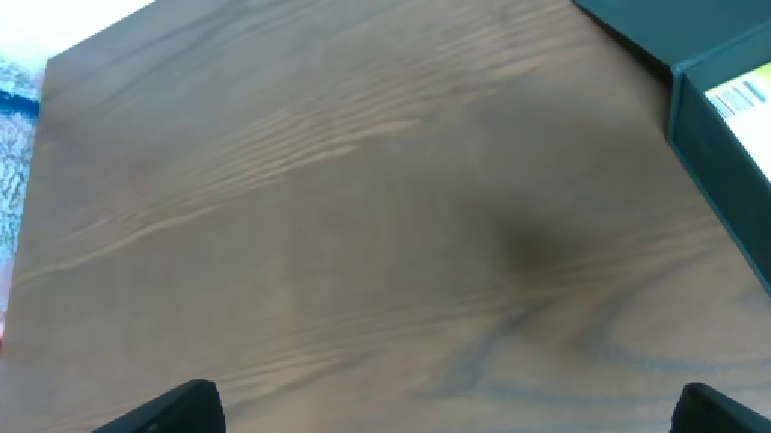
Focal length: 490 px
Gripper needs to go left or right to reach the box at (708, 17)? Right, I think.
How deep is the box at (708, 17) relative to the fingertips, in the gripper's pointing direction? Looks like 0.327 m.
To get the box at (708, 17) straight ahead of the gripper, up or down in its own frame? Go up.
